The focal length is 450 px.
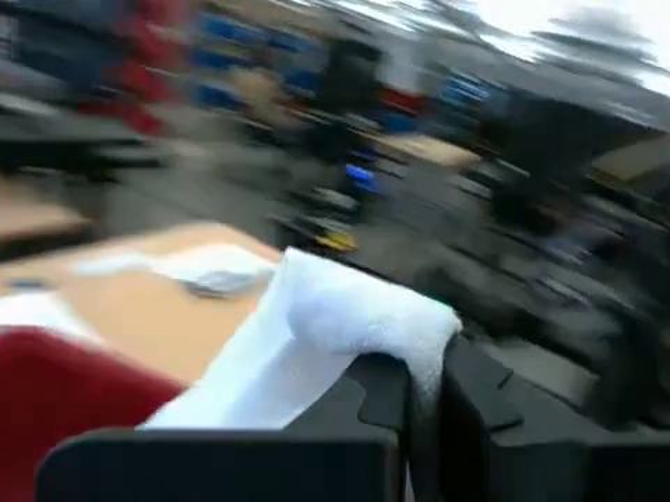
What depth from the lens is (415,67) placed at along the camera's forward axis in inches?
152.79

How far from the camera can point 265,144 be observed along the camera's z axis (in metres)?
4.267

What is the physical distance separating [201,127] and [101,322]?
3.680 metres

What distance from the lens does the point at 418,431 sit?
80 millimetres

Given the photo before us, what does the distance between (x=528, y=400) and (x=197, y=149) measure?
4.609m

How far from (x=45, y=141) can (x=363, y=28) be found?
3.067 meters

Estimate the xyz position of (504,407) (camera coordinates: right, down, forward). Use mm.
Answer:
(24, 22, 61)

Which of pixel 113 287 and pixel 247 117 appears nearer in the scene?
pixel 113 287

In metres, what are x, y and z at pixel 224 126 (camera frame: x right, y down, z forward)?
(-1.023, -1.166, 4.322)

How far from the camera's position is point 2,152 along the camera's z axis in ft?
5.117

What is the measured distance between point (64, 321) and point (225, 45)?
372.7 cm

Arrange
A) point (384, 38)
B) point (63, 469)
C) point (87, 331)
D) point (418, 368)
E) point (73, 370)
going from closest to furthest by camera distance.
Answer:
point (63, 469) → point (418, 368) → point (73, 370) → point (87, 331) → point (384, 38)

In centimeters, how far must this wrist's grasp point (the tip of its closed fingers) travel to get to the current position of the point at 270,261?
132.3

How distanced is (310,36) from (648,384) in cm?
375.8

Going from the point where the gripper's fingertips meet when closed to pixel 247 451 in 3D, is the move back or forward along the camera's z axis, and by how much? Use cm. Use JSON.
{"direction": "back", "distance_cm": 7.3}

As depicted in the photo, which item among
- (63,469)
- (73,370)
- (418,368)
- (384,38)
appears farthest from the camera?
(384,38)

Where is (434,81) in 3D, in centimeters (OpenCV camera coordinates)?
(86.5, -146.1, 383.8)

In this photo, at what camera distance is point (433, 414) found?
0.264 feet

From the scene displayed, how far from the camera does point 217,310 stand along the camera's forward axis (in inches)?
43.93

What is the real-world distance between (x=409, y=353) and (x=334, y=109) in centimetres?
414.5

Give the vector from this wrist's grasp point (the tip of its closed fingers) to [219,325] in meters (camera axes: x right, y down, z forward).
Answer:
(-0.281, 0.152, 0.955)

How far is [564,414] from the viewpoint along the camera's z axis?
5.8 centimetres

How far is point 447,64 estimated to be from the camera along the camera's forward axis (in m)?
3.791

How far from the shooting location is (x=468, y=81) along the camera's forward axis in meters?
3.744

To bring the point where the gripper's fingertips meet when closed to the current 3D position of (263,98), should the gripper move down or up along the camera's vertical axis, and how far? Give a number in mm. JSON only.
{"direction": "up", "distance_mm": 1406}

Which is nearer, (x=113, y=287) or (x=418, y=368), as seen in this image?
(x=418, y=368)
